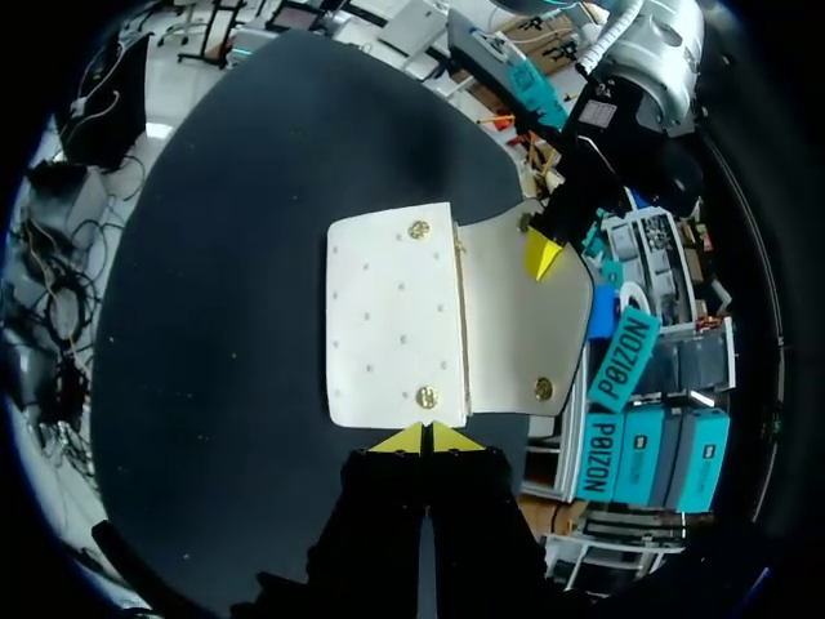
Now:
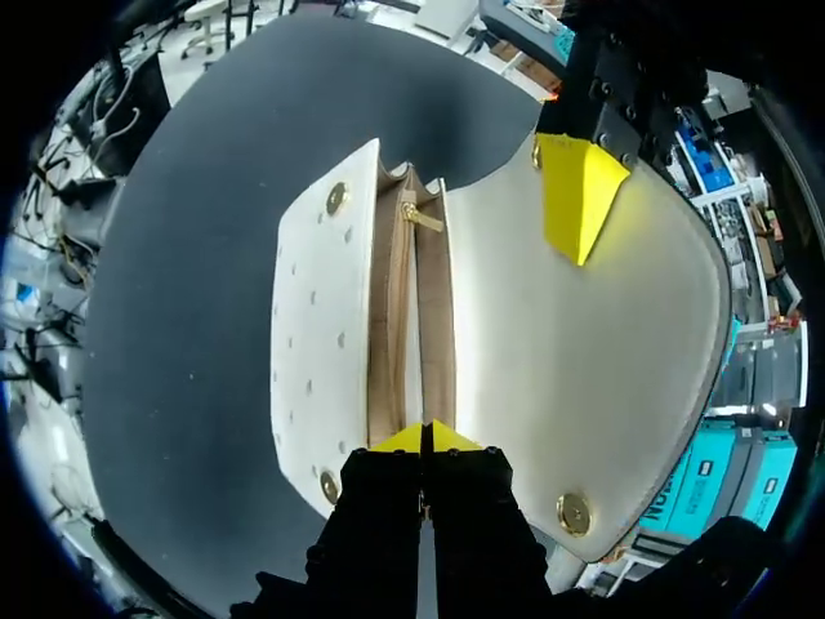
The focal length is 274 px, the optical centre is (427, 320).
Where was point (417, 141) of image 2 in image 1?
[411, 169]
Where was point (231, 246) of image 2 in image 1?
[272, 243]
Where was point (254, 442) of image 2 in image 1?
[291, 413]
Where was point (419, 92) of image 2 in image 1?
[409, 126]
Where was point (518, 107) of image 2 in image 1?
[481, 141]
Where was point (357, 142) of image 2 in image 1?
[367, 168]
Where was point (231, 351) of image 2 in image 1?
[273, 332]
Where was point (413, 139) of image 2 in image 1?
[408, 168]
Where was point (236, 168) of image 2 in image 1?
[271, 174]
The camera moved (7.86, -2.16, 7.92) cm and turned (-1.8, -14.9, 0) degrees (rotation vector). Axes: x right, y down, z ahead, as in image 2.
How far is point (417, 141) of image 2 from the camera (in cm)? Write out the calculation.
In image 1: (411, 169)
Lens distortion: too large to triangulate
Depth by eye ≈ 27.6 cm
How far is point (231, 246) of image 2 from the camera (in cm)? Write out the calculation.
In image 1: (272, 243)
Lens distortion: too large to triangulate
Depth by eye ≈ 18.6 cm
